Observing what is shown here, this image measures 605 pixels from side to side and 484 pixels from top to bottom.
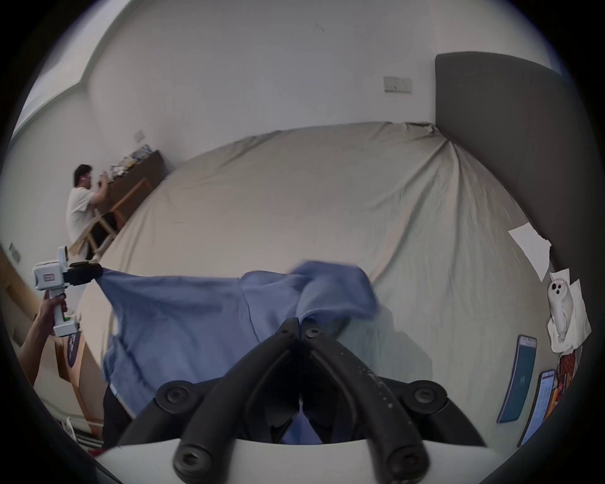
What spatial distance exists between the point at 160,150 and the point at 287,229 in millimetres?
1750

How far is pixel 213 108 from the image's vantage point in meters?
0.926

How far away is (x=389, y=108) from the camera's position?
0.801 meters

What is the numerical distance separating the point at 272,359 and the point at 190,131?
1630 mm

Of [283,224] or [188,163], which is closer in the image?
[283,224]

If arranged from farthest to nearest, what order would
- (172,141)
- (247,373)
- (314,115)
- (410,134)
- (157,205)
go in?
(172,141) → (314,115) → (157,205) → (410,134) → (247,373)

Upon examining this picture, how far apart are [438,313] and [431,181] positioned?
394 mm

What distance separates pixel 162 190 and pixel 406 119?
1.655 metres

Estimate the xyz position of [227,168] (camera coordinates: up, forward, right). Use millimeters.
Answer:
(363, 783, -371)

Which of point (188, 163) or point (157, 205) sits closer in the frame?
point (157, 205)

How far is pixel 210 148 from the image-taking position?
3.879 feet

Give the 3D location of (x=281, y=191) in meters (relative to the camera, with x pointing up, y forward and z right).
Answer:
(0.154, 0.519, -0.064)

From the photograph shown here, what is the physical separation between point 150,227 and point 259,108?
952 mm

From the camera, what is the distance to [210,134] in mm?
1089

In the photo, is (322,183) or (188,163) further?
(188,163)

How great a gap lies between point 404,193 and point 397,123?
814 millimetres

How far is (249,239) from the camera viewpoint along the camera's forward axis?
0.411 metres

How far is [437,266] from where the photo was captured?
26.4 cm

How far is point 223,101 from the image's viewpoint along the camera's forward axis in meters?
0.889

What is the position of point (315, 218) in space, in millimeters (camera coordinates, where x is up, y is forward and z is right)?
(55, 409, 29)

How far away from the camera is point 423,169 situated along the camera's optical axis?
1.524 ft

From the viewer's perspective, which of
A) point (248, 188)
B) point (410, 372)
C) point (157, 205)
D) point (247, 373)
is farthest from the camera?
point (157, 205)

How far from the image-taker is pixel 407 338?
0.684 feet
